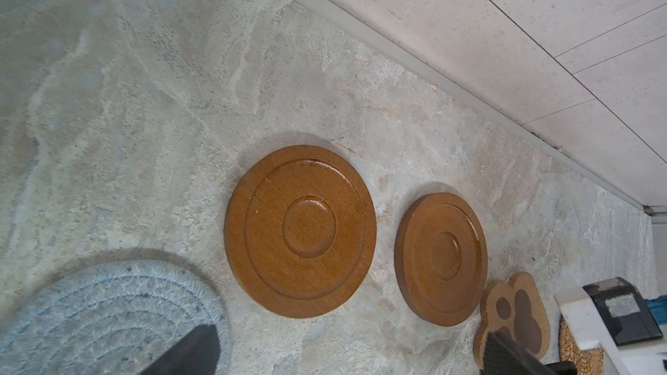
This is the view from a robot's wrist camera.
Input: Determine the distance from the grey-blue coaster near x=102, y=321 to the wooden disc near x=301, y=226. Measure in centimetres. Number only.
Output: 11
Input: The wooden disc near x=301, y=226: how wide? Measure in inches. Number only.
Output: 4
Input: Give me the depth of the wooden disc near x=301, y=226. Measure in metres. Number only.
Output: 0.20
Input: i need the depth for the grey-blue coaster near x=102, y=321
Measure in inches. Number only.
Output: 6
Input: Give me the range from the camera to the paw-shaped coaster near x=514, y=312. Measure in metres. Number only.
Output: 0.31
